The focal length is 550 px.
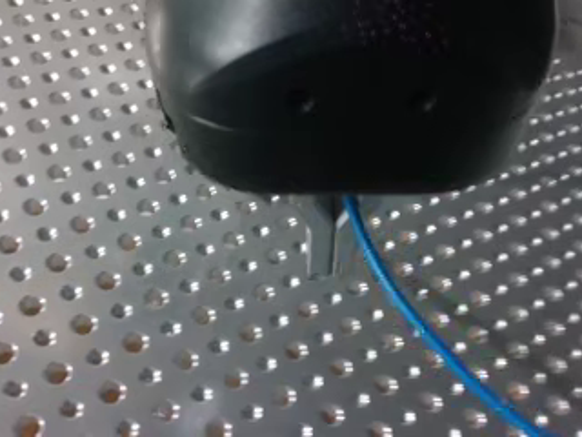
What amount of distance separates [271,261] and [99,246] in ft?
0.242

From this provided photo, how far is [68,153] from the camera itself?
0.250m

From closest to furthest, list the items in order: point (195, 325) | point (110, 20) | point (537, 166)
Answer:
point (195, 325), point (110, 20), point (537, 166)

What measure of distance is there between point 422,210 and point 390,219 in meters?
0.022

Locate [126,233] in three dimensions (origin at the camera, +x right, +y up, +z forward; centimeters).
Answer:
(-7.0, -0.7, 23.5)

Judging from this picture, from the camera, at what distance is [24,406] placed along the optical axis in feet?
0.612

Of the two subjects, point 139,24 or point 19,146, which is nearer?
point 19,146

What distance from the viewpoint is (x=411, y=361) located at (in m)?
0.238

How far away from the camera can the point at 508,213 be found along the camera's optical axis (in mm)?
306

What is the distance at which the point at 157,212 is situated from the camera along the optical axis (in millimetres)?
245

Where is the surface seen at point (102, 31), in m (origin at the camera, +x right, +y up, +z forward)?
(-0.100, 0.099, 0.299)

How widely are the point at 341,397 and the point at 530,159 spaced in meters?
0.203

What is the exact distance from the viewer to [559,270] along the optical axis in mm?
293

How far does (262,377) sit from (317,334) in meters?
0.032

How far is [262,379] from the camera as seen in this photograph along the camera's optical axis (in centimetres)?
21.5

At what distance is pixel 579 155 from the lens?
0.354m

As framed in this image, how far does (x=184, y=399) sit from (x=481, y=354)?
0.440ft

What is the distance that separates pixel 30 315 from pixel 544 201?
27.3cm

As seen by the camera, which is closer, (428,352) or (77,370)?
(77,370)

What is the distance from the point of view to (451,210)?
29.6 cm

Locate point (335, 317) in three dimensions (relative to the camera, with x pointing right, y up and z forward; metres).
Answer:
(0.019, -0.043, 0.240)

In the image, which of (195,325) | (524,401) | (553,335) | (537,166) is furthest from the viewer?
(537,166)

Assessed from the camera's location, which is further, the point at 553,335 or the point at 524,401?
the point at 553,335
